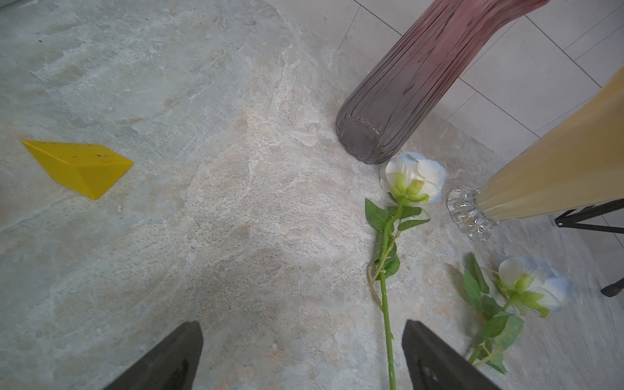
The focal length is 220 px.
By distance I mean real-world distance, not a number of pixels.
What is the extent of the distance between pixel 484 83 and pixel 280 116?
1.694 feet

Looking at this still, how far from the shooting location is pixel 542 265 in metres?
0.28

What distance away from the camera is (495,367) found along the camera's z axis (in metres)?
0.24

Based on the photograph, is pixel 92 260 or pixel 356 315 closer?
pixel 92 260

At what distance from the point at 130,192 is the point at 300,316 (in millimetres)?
168

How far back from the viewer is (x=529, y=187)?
0.909ft

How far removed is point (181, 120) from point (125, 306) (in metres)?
0.16

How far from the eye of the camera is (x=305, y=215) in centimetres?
23.3

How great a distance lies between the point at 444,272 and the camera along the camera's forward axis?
28.1cm

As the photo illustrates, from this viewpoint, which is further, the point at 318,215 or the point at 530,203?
the point at 530,203

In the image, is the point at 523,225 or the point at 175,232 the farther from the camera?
the point at 523,225

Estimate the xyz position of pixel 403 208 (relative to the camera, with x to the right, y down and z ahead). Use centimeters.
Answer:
(13.0, 0.6, 28.5)

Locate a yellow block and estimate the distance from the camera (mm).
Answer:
(81, 167), 137 mm

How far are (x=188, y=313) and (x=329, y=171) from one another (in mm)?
200

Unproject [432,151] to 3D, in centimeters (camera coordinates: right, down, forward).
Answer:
(24.2, -9.2, 41.0)

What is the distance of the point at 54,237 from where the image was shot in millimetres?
144

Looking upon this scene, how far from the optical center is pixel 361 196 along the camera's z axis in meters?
0.28

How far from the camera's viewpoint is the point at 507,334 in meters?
0.25
